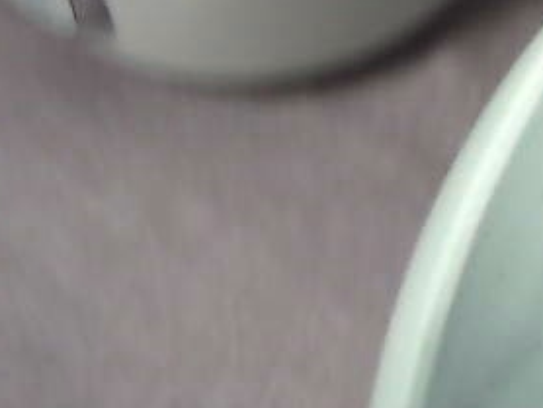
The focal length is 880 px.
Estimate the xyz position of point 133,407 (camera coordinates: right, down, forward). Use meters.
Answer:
(-0.055, 0.081, 0.355)

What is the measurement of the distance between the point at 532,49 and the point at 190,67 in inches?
11.08

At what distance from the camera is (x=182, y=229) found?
38.2 centimetres

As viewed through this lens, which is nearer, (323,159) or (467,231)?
(467,231)

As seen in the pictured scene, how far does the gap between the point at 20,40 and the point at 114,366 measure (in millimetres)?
161

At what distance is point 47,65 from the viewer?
0.420 metres

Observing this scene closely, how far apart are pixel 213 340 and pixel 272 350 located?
0.96 inches

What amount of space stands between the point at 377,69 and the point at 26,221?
0.167 meters

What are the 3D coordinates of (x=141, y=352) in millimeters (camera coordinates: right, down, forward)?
(-52, 60, 363)

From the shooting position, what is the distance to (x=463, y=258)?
0.326 ft

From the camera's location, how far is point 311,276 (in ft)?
1.200

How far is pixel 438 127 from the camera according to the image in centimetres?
38.8

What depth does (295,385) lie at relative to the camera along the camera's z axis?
0.346 m

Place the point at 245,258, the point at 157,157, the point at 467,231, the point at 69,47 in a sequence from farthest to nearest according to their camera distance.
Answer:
the point at 69,47, the point at 157,157, the point at 245,258, the point at 467,231

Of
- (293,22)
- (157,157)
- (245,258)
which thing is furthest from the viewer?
(157,157)

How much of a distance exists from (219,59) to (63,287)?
0.115 meters

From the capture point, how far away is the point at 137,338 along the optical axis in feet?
1.200

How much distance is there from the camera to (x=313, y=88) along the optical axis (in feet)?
1.320

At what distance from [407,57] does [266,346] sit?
14.8 centimetres

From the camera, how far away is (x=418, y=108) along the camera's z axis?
0.393 meters

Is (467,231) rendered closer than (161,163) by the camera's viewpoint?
Yes

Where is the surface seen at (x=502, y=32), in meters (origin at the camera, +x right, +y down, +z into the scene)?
(0.106, -0.079, 0.405)

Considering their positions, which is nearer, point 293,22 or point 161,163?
point 293,22
